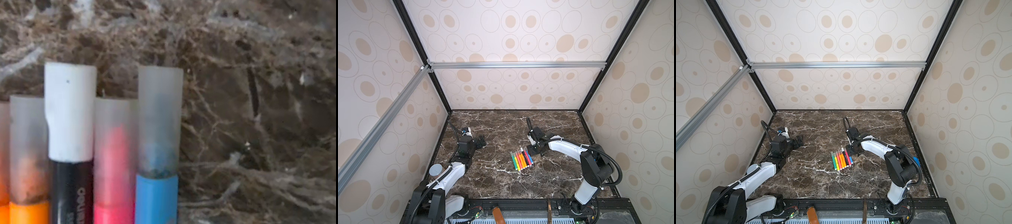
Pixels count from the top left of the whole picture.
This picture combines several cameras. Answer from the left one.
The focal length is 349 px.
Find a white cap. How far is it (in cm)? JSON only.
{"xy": [68, 111], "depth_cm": 11.9}
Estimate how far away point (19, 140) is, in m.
0.12
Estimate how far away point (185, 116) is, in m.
0.13
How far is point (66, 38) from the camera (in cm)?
12.9
